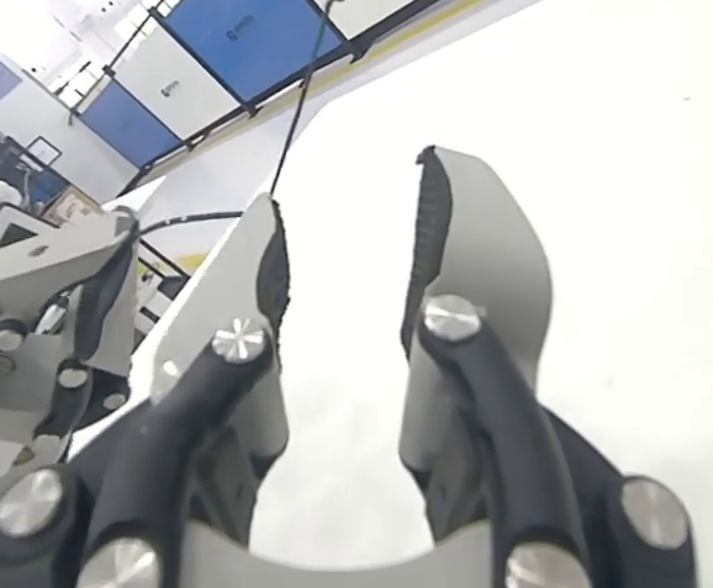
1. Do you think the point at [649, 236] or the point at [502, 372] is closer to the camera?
the point at [502, 372]
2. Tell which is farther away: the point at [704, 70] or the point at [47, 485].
the point at [704, 70]
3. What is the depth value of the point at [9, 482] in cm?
22.8 cm
